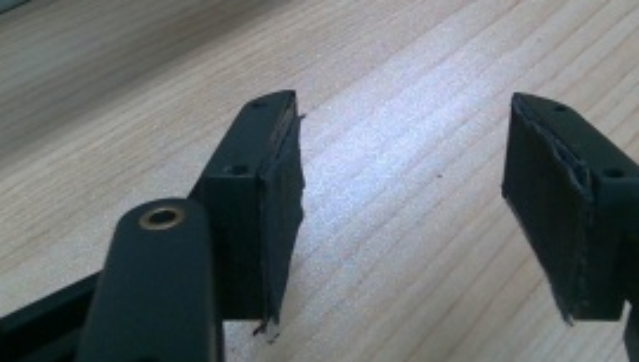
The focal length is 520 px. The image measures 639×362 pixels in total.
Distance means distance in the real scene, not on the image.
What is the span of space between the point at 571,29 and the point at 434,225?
0.291 feet

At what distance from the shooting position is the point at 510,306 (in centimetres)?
12.9

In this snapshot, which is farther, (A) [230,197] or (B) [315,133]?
(B) [315,133]

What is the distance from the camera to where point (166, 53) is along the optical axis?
5.94 inches

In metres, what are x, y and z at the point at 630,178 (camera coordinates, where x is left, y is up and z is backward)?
(-0.045, 0.000, -0.071)

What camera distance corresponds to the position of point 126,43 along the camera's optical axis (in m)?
0.151

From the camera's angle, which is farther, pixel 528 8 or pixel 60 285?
pixel 528 8

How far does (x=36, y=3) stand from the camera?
0.155 m

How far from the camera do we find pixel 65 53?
0.488 ft

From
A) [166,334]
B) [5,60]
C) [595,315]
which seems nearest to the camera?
[166,334]

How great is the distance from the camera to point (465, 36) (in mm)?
160

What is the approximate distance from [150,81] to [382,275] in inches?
3.27

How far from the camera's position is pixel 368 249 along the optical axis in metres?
0.133

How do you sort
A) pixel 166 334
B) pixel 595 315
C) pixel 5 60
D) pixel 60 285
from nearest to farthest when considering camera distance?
1. pixel 166 334
2. pixel 595 315
3. pixel 60 285
4. pixel 5 60

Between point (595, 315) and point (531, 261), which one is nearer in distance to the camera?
point (595, 315)

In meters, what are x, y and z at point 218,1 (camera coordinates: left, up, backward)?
(0.031, 0.056, -0.159)

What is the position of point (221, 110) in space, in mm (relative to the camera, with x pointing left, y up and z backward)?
(27, 20, -145)

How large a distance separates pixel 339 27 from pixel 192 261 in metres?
0.110

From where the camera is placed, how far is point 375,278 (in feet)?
0.427

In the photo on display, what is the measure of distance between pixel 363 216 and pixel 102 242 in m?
0.064

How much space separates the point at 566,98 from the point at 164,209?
0.424 ft

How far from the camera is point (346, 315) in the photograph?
12.6 cm

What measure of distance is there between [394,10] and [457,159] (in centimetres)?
5.5
